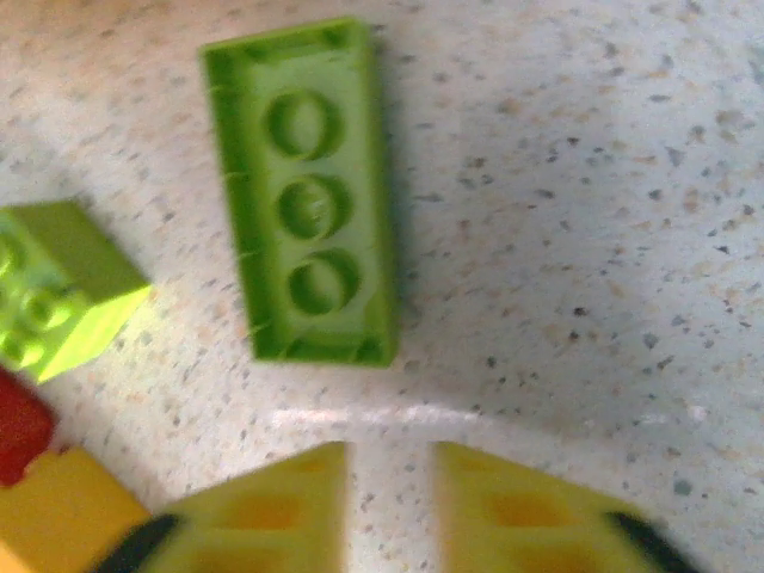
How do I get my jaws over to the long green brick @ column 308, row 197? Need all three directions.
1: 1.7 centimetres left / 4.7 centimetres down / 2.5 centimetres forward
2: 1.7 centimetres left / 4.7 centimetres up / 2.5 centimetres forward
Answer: 2
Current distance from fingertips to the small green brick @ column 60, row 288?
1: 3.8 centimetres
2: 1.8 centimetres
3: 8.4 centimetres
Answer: 3
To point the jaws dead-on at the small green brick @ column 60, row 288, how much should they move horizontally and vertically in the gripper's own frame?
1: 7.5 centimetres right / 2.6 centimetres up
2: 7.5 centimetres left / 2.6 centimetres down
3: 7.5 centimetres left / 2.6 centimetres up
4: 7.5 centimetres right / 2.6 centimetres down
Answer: 3
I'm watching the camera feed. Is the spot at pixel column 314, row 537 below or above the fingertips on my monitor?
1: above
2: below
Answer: 2
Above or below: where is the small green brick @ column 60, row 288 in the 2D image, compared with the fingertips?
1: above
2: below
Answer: 1
